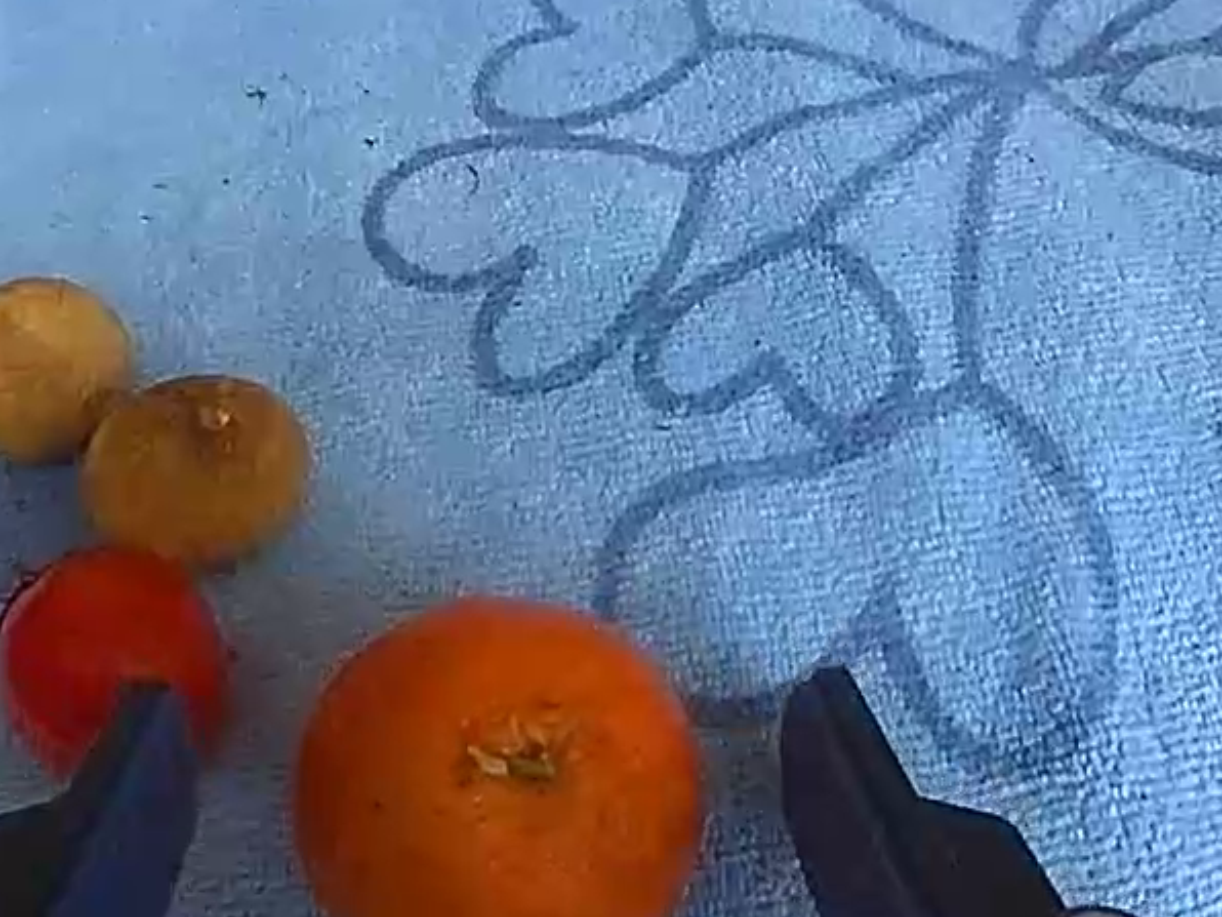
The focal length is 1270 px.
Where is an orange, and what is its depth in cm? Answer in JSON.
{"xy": [495, 766], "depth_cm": 10.3}
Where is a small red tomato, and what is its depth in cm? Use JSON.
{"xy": [107, 618], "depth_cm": 13.6}
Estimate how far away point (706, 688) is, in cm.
13.6
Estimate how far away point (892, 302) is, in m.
0.162
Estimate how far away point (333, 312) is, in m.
0.184
